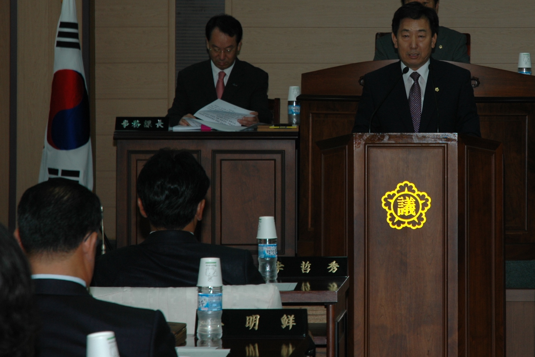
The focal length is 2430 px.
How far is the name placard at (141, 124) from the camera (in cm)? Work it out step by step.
Endpoints: (115, 123), (168, 123)
True size ≈ 27.4 cm
Size in the image = 168 - 115 = 53 px
Distance from the camera = focal length * true size / size in the image = 2430 * 27.4 / 53 = 1256.3 cm
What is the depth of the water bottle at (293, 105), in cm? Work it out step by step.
Endpoints: (294, 85), (293, 126)
True size ≈ 20.7 cm
Size in the image = sqrt((294 - 293)^2 + (126 - 85)^2) = 41 px
Distance from the camera = focal length * true size / size in the image = 2430 * 20.7 / 41 = 1226.9 cm
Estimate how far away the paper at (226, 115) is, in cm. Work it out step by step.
Endpoints: (198, 110), (246, 127)
True size ≈ 25.6 cm
Size in the image = sqrt((246 - 198)^2 + (127 - 110)^2) = 51 px
Distance from the camera = focal length * true size / size in the image = 2430 * 25.6 / 51 = 1219.8 cm
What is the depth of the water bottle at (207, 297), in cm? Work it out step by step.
Endpoints: (209, 257), (209, 347)
True size ≈ 23.9 cm
Size in the image = 347 - 257 = 90 px
Distance from the camera = focal length * true size / size in the image = 2430 * 23.9 / 90 = 645.3 cm
